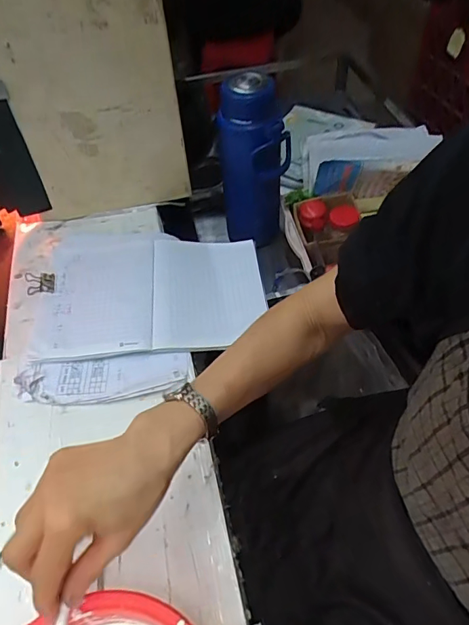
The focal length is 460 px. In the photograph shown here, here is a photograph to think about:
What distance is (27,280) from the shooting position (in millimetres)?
642

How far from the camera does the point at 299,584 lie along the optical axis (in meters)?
0.481

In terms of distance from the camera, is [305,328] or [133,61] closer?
[305,328]

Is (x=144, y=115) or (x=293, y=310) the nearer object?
(x=293, y=310)

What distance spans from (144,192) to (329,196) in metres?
0.312

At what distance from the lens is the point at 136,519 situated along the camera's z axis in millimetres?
327

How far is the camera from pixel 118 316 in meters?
0.611

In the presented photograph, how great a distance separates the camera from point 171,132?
0.678m

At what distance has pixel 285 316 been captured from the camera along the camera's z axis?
0.443 m

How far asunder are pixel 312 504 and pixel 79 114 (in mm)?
581

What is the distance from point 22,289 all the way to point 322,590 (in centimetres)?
53.7

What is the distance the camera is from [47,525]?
0.300 metres

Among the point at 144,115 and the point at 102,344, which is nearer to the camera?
the point at 102,344

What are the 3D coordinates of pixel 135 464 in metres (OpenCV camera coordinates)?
(-0.074, 0.112, 0.338)

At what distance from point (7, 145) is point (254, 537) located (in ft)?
2.020

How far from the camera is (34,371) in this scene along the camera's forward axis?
557mm

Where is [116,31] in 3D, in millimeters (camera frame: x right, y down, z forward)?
(-157, -374, 606)

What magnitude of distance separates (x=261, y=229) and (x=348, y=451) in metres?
0.482

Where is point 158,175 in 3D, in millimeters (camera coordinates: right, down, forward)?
(-120, -216, 720)

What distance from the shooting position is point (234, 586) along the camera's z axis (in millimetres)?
421

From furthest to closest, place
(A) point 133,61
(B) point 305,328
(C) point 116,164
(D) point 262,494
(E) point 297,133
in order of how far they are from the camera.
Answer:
(E) point 297,133
(C) point 116,164
(A) point 133,61
(D) point 262,494
(B) point 305,328

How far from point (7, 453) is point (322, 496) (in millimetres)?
352

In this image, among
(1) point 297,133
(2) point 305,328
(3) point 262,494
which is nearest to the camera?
(2) point 305,328
